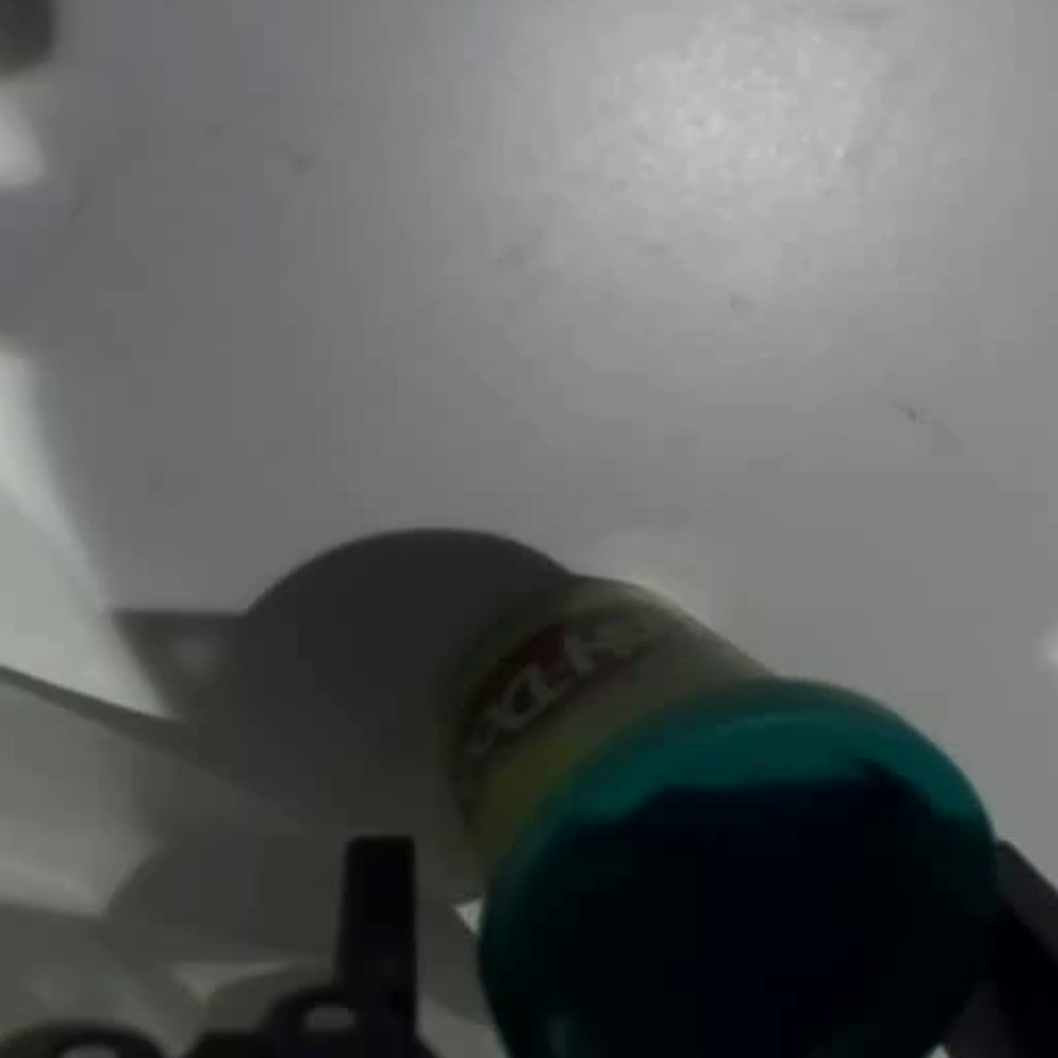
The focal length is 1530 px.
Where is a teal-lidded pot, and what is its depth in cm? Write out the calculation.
Pixel: (736, 850)
Opposite edges: (454, 785), (949, 1026)
Size in pixels = √((949 - 454)² + (1026 - 785)²) = 551 px
Real size ≈ 5.6 cm
Distance = focal length × real size / size in pixels = 1530 × 5.6 / 551 = 15.5 cm
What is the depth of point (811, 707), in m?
0.14
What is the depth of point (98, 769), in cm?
17.2
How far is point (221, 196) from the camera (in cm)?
15.8
